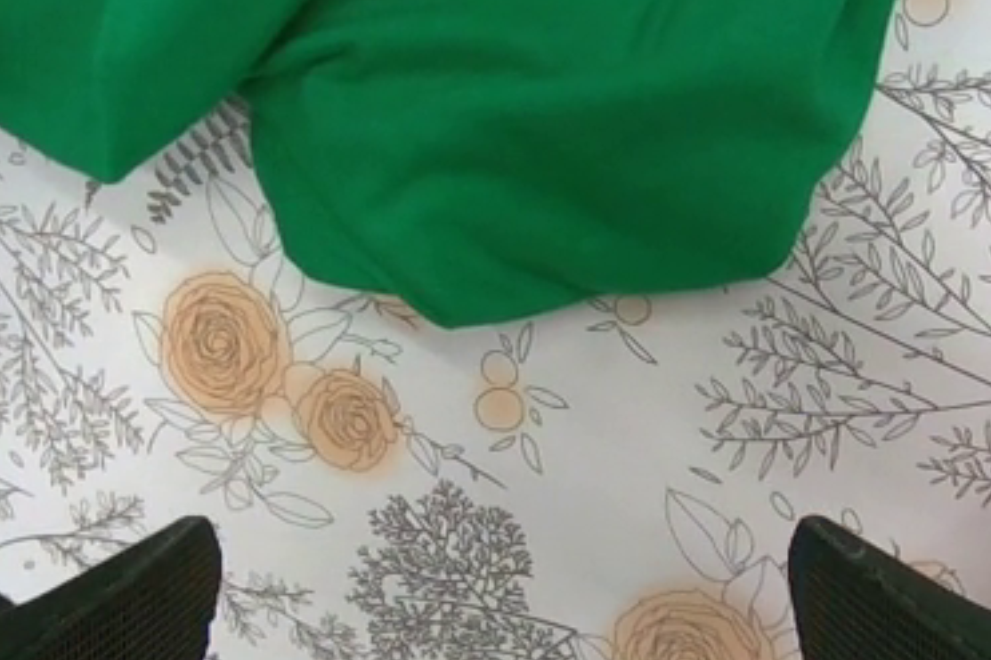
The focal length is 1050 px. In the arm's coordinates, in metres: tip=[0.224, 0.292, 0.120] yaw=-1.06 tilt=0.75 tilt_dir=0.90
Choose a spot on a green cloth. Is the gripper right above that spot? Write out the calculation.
Green cloth: pixel (543, 14)
Spot straight below the gripper: (659, 411)
Error right in the picture ~ -0.017 m
Error up in the picture ~ 0.084 m
Picture right, in the arm's axes = (cos(yaw), sin(yaw)) = (cos(-1.06), sin(-1.06)) = (0.489, -0.872)
Picture up, in the arm's axes = (-sin(yaw), cos(yaw)) = (0.872, 0.489)
Move = error right * picture right + error up * picture up = -0.017 * (0.489, -0.872) + 0.084 * (0.872, 0.489) = (0.065, 0.056) m
Target = tip + move = (0.224, 0.292) + (0.065, 0.056) = (0.289, 0.348) m
Length of the move = sqrt(0.065**2 + 0.056**2) = 0.086 m
Lined up (within 0.02 m)? 0.086 >= 0.02, so no
